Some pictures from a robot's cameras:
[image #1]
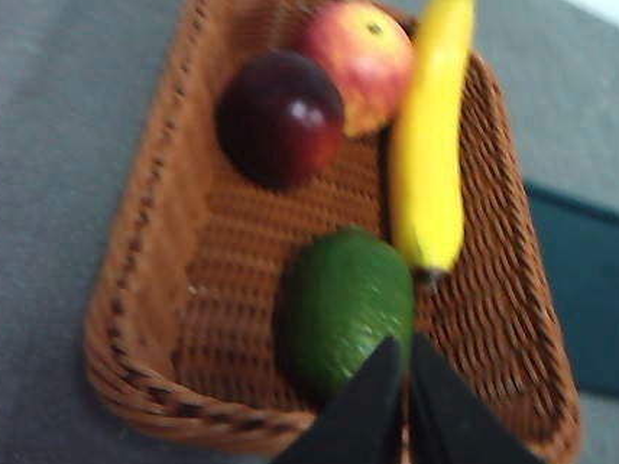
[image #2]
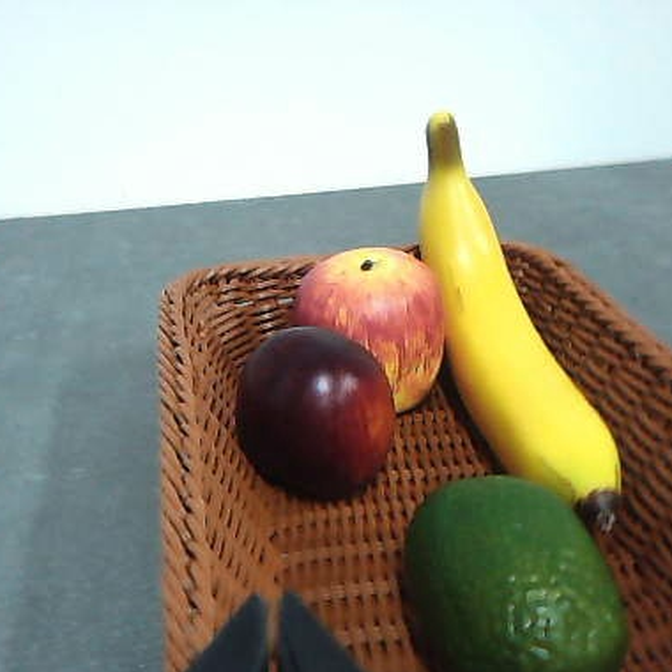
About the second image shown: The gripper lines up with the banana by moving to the right.
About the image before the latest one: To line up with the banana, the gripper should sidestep right.
